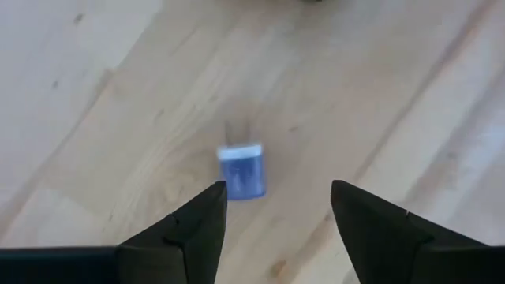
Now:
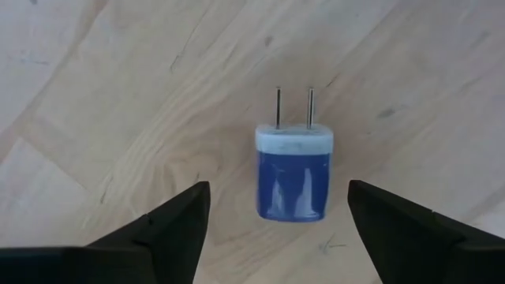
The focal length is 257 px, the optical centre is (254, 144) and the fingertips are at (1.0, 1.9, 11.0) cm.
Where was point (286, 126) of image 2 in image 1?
[234, 143]
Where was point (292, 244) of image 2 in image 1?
[254, 221]
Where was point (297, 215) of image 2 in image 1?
[250, 194]
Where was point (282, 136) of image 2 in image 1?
[233, 149]
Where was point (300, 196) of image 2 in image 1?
[250, 181]
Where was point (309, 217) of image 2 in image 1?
[257, 194]
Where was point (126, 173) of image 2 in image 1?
[128, 196]
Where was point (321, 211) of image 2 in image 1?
[263, 190]
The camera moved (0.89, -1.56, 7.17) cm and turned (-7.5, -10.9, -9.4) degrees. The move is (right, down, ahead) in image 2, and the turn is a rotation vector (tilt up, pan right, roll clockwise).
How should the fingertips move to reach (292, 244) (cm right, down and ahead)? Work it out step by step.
Same point in image 1: (254, 221)
Lens distortion: small
Corrected for the turn = (254, 221) rotated by (7.5, 10.9, 9.4) degrees = (293, 189)
Disparity in y = 189 - 244 = -55 px
Pixels from centre = 189 - 144 = 45 px
Depth = (focal length * move down - pixels from centre * move ahead) / disparity = (257 * (-1.56) - 45 * 7.17) / (-55) = (-400.92 - 322.65) / (-55) = -723.57 / (-55) = 13.2 cm
Right of the camera = (x - centre x) * depth / focal length = (292 - 254) * 13.2 / 257 = 2.0 cm
Down from the camera = (y - centre y) * depth / focal length = (244 - 144) * 13.2 / 257 = 5.1 cm
From the fingertips = (right, down, depth) - fingertips = (2.0, 5.1, 13.2) - (1.0, 1.9, 11.0) = (1.0, 3.2, 2.2) cm
If I closed now, would that point be between the fingertips? no
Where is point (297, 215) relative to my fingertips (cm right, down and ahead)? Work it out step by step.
Same point in image 1: (250, 194)
Lens distortion: small
Corrected for the turn = (250, 194) rotated by (7.5, 10.9, 9.4) degrees = (293, 163)
Disparity in y = 163 - 215 = -52 px
Pixels from centre = 163 - 144 = 19 px
Depth = (focal length * move down - pixels from centre * move ahead) / disparity = (257 * (-1.56) - 19 * 7.17) / (-52) = (-400.92 - 136.23) / (-52) = -537.15 / (-52) = 10.3 cm
Right of the camera = (x - centre x) * depth / focal length = (297 - 254) * 10.3 / 257 = 1.7 cm
Down from the camera = (y - centre y) * depth / focal length = (215 - 144) * 10.3 / 257 = 2.8 cm
From the fingertips = (right, down, depth) - fingertips = (1.7, 2.8, 10.3) - (1.0, 1.9, 11.0) = (0.7, 0.9, -0.7) cm
If I closed now, would that point be between the fingertips? yes
